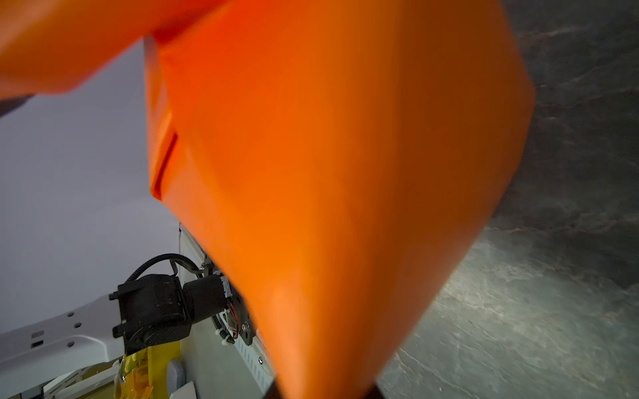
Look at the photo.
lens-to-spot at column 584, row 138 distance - 0.10m
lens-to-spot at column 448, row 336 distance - 0.15m
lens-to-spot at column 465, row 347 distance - 0.15m
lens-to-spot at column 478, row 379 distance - 0.14m
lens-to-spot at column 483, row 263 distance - 0.14m
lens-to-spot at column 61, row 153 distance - 0.43m
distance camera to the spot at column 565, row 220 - 0.11m
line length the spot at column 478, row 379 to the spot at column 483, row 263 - 0.07m
